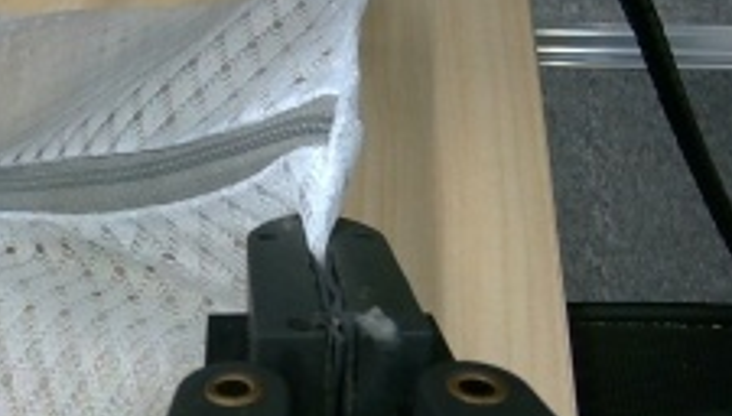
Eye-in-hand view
The grey zipper at (102, 167) has a depth from the camera of 16.7cm.
Along the camera's viewing axis, the spot at (219, 131) is 17.2cm out.
Checking the spot at (170, 274) against the spot at (434, 73), the farther from the camera turns out to be the spot at (434, 73).
